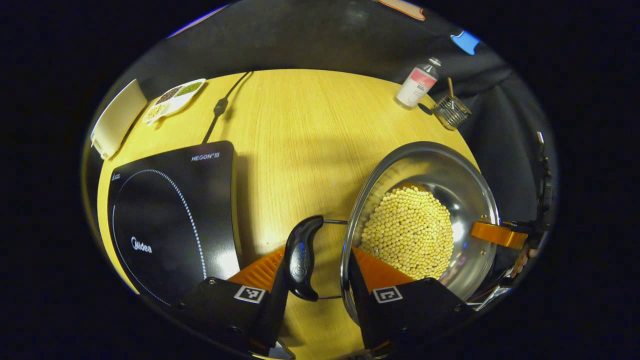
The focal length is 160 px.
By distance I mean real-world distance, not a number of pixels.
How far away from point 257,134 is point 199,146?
0.094 metres

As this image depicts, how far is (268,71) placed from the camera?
0.294 m

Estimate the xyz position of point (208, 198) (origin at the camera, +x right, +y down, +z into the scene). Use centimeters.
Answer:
(-9.9, 1.6, 11.6)

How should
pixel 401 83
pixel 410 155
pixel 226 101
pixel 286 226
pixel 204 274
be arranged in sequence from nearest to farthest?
pixel 204 274, pixel 410 155, pixel 286 226, pixel 226 101, pixel 401 83

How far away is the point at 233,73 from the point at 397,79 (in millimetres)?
508

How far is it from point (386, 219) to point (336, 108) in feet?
0.752

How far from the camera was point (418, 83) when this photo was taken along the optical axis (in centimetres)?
23.2

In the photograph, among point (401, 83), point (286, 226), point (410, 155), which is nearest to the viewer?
point (410, 155)

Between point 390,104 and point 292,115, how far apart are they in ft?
0.789

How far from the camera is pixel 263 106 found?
23.8 cm

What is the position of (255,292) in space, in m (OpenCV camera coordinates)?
(-0.034, 0.067, 0.061)

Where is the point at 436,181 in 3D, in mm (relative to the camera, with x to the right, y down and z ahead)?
(165, -3, 183)

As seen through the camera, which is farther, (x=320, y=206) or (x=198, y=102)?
(x=198, y=102)

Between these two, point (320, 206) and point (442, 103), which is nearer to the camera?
point (320, 206)

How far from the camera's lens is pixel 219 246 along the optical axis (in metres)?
0.103

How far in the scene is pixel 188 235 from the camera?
0.097 metres

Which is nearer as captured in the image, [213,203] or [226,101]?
[213,203]

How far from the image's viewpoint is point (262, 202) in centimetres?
17.5

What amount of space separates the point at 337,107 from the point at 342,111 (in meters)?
0.016

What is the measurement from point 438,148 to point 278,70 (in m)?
0.404

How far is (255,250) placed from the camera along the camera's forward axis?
151mm

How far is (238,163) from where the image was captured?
0.620 feet

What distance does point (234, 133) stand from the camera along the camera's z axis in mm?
206
